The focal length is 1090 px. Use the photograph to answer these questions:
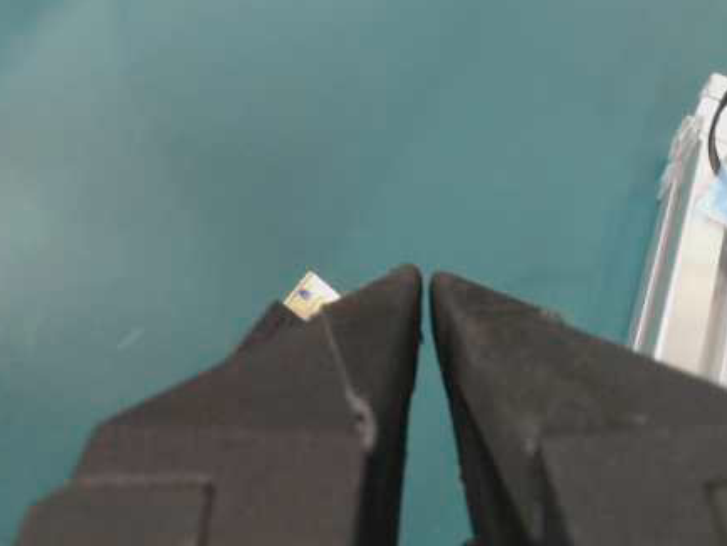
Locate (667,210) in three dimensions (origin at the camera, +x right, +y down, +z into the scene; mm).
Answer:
(83, -17, 293)

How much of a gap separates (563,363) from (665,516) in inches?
1.07

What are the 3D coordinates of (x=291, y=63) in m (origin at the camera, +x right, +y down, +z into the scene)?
(-0.021, -0.061, 0.315)

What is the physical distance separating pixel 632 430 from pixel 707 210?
0.202 meters

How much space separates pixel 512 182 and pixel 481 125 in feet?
0.073

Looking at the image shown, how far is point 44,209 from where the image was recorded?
26.7cm

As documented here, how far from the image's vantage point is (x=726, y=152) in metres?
0.281

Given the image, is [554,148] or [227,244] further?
[554,148]

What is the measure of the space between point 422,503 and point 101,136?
126 millimetres

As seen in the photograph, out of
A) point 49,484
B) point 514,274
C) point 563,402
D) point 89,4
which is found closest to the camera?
point 563,402

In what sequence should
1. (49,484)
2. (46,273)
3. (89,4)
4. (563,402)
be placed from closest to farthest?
(563,402)
(49,484)
(46,273)
(89,4)

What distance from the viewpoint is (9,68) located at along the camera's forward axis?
0.960ft

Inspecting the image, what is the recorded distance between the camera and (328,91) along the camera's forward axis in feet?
1.019

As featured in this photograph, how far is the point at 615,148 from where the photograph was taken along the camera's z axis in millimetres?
319

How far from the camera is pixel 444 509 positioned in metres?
0.239

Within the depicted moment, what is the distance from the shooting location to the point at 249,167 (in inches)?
11.34

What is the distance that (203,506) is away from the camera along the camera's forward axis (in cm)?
7.1

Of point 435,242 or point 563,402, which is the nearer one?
point 563,402

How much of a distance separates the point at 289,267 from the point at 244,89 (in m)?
0.062

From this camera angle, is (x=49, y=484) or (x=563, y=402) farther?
(x=49, y=484)

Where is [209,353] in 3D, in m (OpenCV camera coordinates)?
(-0.035, 0.018, 0.252)

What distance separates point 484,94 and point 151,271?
118 mm

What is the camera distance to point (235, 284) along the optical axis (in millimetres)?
265
